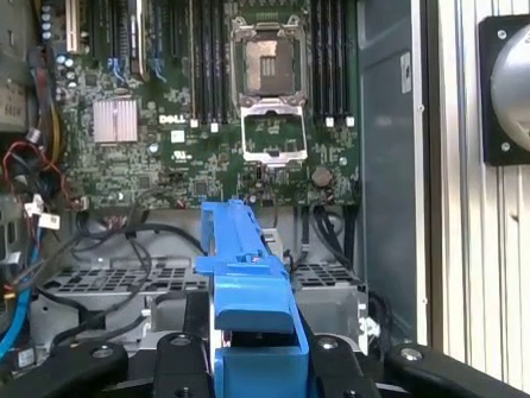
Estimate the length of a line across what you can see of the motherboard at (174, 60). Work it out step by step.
Physical size ≈ 31.8 cm
Opposite edges: (53, 63), (355, 56)
Apparent size = √((355 - 53)² + (63 - 56)²) = 302 px
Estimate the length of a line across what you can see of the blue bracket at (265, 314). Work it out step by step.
Physical size ≈ 2.1 cm
Opposite edges: (214, 323), (297, 310)
Apparent size = √((297 - 214)² + (323 - 310)²) = 84 px
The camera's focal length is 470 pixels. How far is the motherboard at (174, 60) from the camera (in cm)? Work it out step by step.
Distance from the camera = focal length × physical size / apparent size = 470 × 31.8 / 302 = 49.5 cm
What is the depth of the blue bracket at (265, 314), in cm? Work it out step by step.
Distance from the camera = focal length × physical size / apparent size = 470 × 2.1 / 84 = 11.8 cm
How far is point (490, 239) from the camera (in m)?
0.533
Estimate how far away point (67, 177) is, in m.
0.498
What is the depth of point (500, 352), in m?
0.529
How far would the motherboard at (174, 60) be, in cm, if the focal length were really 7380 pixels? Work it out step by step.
Distance from the camera = focal length × physical size / apparent size = 7380 × 31.8 / 302 = 777.1 cm
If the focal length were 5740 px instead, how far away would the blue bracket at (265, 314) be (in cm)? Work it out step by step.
Distance from the camera = focal length × physical size / apparent size = 5740 × 2.1 / 84 = 143.5 cm
